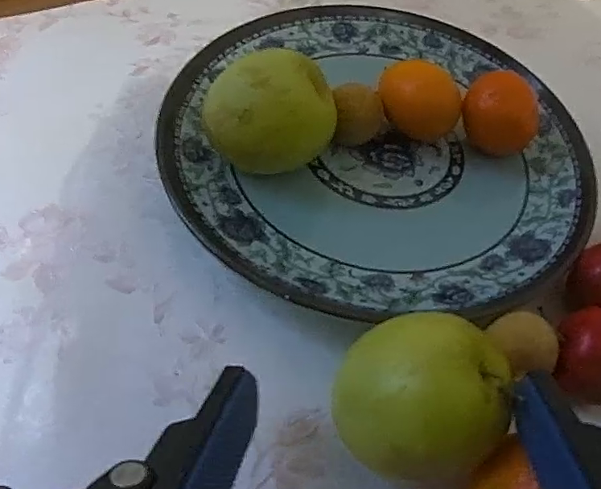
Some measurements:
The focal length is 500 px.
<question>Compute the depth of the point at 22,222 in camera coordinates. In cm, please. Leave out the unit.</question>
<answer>16.9</answer>
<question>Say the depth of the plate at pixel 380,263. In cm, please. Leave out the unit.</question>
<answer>16.1</answer>
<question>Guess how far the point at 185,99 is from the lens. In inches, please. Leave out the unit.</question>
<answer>7.4</answer>
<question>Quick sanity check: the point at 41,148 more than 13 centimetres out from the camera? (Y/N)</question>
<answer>Y</answer>
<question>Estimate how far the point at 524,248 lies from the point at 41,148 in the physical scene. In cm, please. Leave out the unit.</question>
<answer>19.9</answer>
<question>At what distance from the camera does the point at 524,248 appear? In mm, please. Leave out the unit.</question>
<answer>161</answer>
